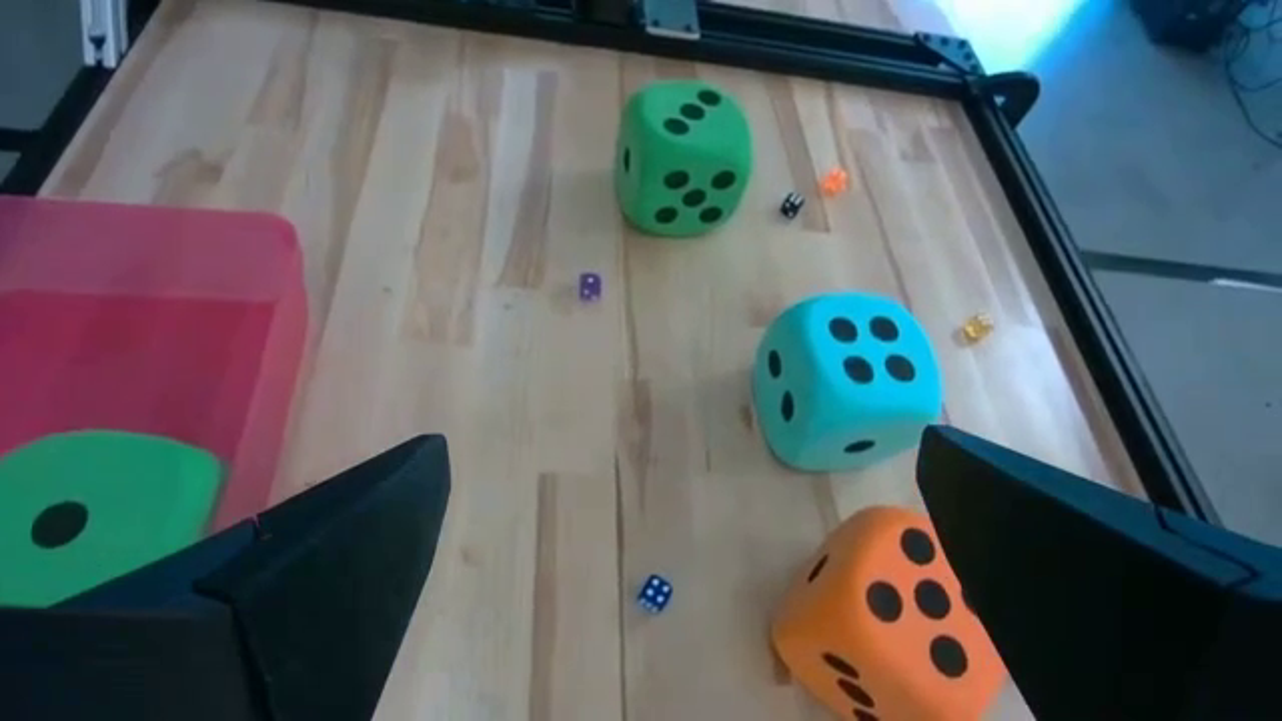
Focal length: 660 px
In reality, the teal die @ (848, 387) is 10.3 centimetres wide.
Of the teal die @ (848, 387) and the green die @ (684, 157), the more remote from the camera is the green die.
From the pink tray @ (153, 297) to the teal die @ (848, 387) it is 39.4 centimetres.
